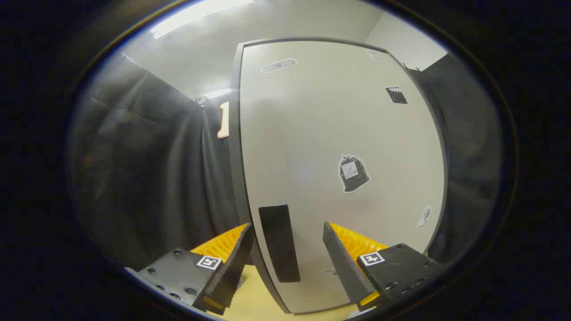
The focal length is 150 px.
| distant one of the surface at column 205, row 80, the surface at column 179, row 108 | surface at column 205, row 80 |
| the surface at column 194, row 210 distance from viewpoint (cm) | 63 |
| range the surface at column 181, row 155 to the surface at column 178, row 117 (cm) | 27 |
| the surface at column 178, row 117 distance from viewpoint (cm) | 62 |
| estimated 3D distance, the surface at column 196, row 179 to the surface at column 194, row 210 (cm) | 20 |
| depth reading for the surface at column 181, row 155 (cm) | 63 |
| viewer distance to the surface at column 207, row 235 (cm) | 64 |
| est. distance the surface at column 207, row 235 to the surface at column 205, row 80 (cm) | 133 |
